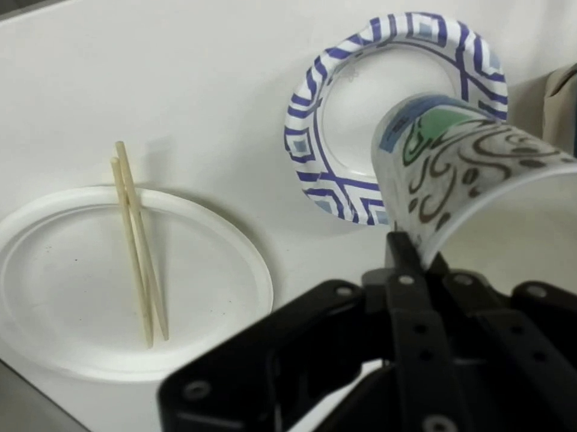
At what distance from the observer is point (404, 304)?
0.357 ft

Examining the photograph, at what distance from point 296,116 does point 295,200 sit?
0.09m

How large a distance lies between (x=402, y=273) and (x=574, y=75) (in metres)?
0.23

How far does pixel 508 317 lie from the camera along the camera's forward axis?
9.8 centimetres

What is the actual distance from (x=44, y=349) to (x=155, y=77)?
0.27 meters

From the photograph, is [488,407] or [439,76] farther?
[439,76]

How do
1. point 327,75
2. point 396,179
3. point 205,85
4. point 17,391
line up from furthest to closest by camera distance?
point 17,391, point 205,85, point 327,75, point 396,179

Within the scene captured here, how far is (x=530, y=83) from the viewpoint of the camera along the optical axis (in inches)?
12.14

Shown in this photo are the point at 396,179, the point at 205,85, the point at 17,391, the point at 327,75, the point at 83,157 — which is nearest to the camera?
the point at 396,179

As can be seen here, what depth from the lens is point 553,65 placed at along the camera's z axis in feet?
0.99

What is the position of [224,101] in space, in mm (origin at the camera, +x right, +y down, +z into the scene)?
(-42, -77, 301)

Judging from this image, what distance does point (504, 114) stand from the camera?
28.5 cm

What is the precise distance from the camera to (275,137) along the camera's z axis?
319mm

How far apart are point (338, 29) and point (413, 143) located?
130mm

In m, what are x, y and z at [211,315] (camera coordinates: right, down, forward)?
(-0.071, 0.092, 0.417)

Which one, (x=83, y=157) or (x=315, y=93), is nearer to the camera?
(x=315, y=93)

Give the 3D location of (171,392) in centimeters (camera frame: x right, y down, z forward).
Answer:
(-2.2, 3.4, 8.6)

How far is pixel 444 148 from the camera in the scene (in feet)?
0.54

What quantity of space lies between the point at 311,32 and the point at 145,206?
0.17m

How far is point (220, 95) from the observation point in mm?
298

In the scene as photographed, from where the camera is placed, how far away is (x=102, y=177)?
0.33 metres

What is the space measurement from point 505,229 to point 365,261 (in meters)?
0.21

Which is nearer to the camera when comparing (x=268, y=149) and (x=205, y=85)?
(x=205, y=85)
